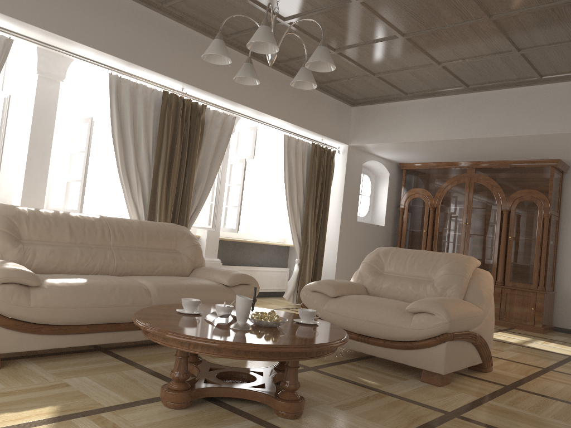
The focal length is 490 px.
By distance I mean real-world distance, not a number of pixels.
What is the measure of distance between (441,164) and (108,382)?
6.19m

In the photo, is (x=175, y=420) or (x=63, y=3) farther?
(x=63, y=3)

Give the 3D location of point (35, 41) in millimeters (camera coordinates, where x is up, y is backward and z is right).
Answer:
(1381, -3958, -2002)

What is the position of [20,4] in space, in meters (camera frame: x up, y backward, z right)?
(1.60, -3.76, -2.02)

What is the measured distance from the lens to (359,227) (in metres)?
7.39

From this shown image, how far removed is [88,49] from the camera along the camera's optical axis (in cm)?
425

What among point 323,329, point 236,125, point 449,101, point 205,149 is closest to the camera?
point 323,329

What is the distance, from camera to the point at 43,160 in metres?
4.45

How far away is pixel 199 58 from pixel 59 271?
2.66 meters

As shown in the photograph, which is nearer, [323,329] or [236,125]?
[323,329]

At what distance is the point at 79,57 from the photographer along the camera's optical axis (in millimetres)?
4282

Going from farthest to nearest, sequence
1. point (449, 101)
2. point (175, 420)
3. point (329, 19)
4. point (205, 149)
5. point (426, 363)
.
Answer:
point (449, 101) > point (205, 149) > point (329, 19) > point (426, 363) > point (175, 420)

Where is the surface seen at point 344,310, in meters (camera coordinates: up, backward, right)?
(-0.74, -3.79, 0.45)

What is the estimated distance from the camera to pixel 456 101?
19.9 feet

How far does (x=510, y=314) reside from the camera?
22.0 feet

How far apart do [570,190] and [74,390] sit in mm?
6839

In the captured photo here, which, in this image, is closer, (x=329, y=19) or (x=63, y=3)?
(x=63, y=3)

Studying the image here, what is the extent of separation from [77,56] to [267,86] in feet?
7.28

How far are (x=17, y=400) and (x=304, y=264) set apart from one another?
15.0 ft

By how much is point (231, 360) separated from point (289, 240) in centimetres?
430

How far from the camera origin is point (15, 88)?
4.59m

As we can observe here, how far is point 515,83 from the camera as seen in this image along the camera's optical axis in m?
5.55

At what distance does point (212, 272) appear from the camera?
4091 mm
